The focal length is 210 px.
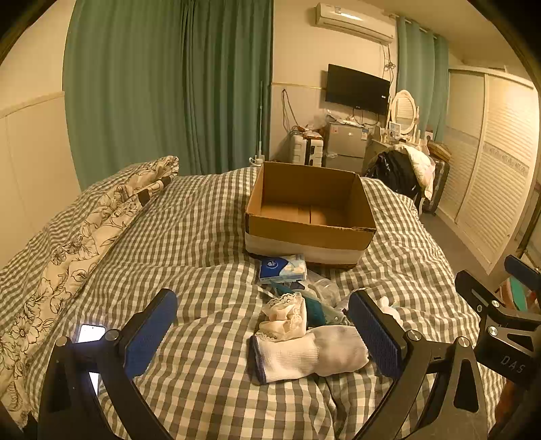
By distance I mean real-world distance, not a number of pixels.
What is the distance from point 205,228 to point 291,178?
0.712 ft

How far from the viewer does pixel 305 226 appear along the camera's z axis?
305mm

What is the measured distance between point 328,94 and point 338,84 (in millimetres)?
164

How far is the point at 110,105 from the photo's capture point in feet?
2.537

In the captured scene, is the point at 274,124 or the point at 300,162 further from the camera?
the point at 274,124

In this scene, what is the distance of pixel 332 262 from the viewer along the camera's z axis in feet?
1.153

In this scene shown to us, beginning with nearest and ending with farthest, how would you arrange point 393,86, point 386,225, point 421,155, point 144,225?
point 386,225, point 144,225, point 421,155, point 393,86

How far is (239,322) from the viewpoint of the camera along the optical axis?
0.235 metres

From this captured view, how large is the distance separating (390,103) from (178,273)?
8.130 feet

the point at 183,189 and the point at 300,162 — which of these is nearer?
the point at 183,189

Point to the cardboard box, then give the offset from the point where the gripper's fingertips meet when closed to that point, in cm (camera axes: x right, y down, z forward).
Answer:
(309, 216), offset (10.9, -6.8, 33.6)

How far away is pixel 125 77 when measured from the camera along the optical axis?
2.630ft

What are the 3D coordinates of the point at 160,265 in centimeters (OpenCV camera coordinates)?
(-21.3, 7.1, 39.5)

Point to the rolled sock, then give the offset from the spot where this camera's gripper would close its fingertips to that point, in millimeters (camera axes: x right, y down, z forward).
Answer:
(311, 355), offset (49, 89, 47)

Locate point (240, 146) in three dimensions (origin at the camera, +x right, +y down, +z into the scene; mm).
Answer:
(-243, -936, 2142)

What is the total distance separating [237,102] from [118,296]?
83.65 inches

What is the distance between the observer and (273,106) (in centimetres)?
186.8

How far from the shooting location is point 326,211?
47.9cm

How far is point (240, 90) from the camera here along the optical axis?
1.793 meters
